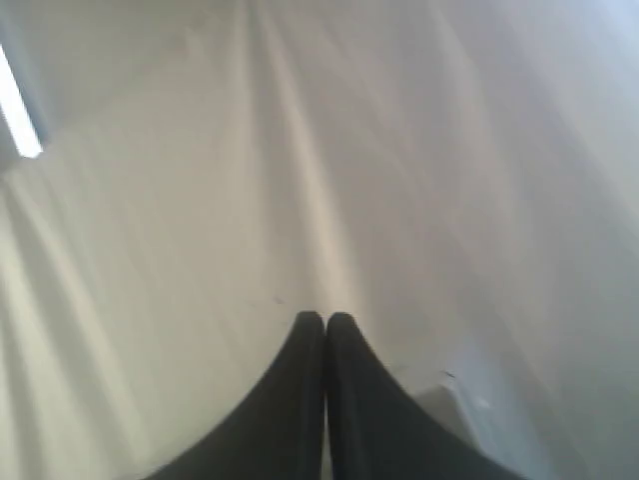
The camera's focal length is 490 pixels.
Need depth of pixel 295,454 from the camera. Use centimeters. 6.6 cm
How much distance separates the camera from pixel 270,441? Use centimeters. 6.7 cm
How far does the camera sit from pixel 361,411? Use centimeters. 7.6 cm
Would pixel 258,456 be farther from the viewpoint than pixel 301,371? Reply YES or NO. NO
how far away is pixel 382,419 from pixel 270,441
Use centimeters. 1.7 cm
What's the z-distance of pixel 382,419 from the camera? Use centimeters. 7.4 cm
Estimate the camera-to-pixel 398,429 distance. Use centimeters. 7.1 cm
